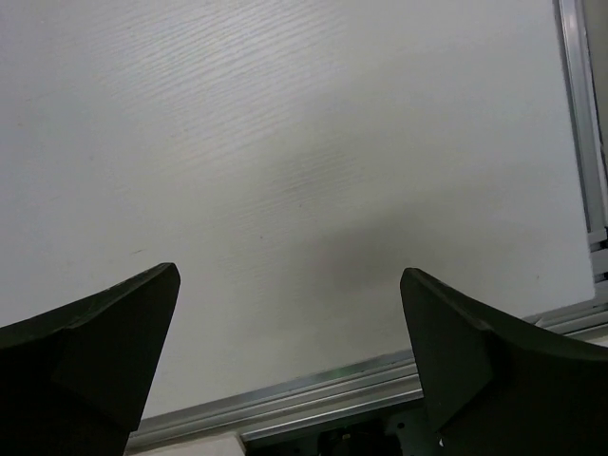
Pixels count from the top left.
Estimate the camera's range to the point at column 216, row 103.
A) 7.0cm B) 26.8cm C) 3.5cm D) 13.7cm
B

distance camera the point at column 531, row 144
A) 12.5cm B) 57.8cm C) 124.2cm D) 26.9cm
D

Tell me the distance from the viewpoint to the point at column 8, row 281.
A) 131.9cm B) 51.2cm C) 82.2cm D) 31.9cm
D

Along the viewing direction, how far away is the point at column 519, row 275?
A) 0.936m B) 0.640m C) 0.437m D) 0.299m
D

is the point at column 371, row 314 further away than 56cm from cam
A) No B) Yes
A

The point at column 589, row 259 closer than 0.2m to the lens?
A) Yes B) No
B

